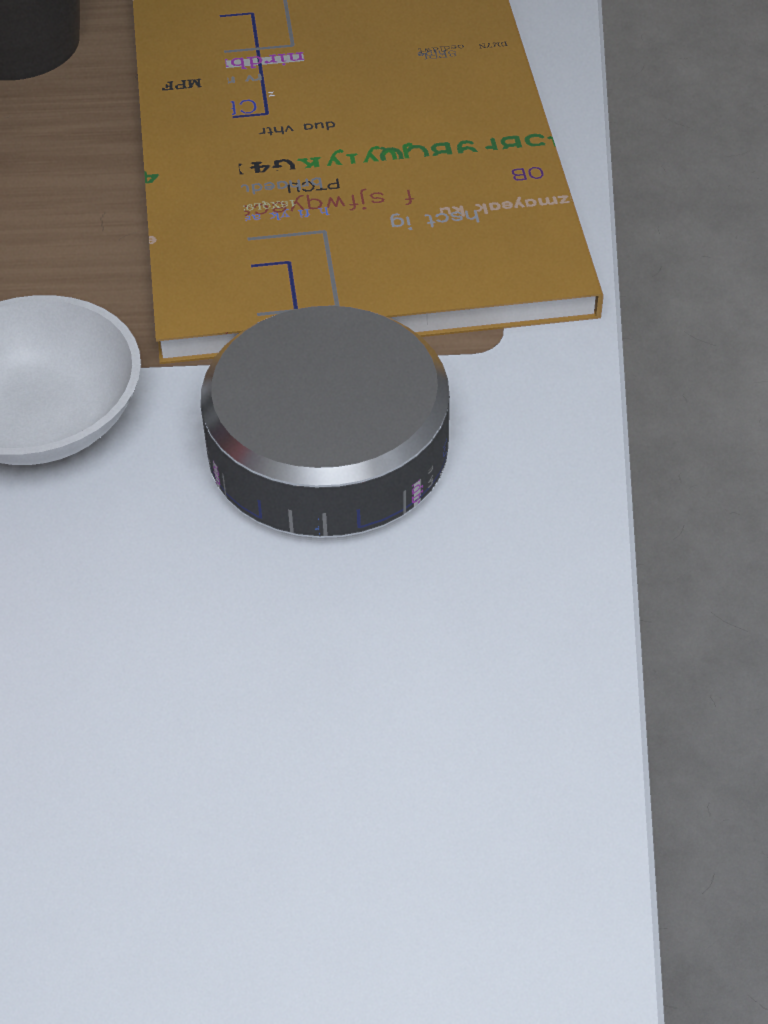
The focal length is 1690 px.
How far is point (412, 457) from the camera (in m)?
0.559
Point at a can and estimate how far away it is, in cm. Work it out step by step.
Pixel: (326, 421)
Opposite edges: (203, 422), (448, 422)
Span in pixels = 448 − 203 = 245 px
Actual span ≈ 8.2 cm
Depth = focal length × actual span ÷ span in pixels = 1690 × 8.2 ÷ 245 = 56.6 cm
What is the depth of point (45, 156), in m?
0.712
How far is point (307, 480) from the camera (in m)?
0.551
